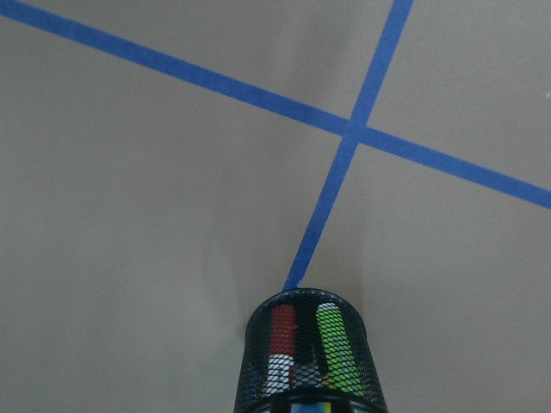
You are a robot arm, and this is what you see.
**Judging by depth only, is pixel x=364, y=289 nearer to the viewer than pixel x=150, y=70?**
no

